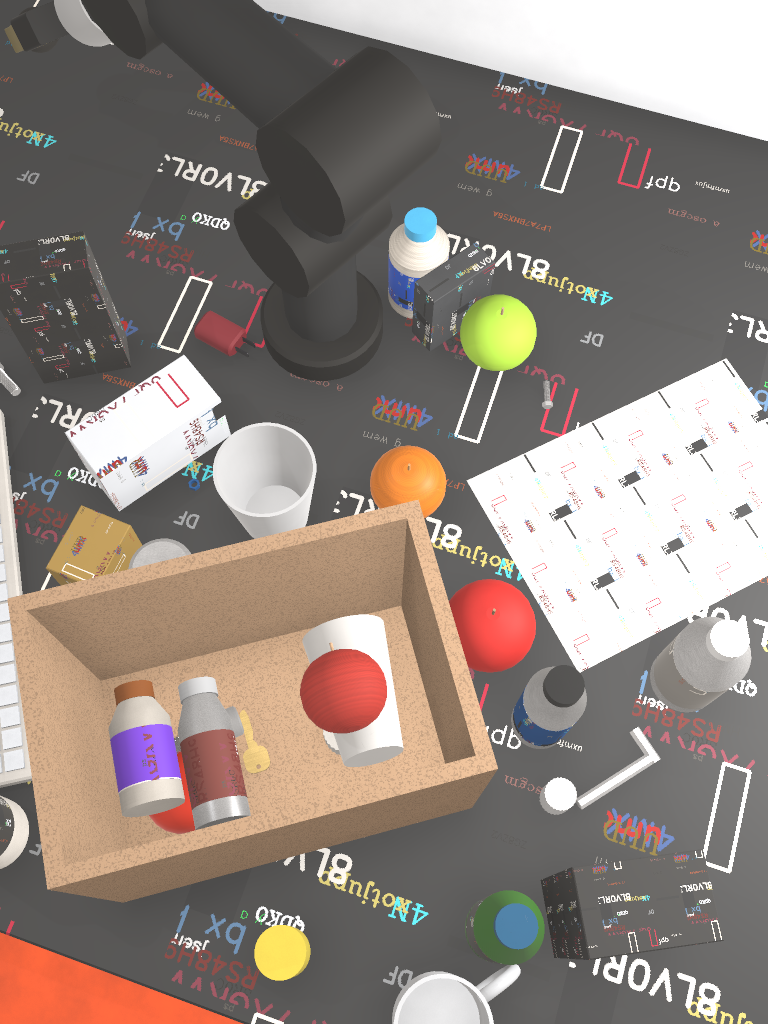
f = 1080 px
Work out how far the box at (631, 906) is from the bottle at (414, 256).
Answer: 59.6 centimetres
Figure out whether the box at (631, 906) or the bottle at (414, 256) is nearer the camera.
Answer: The box
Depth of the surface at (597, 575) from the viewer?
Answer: 100.2 centimetres
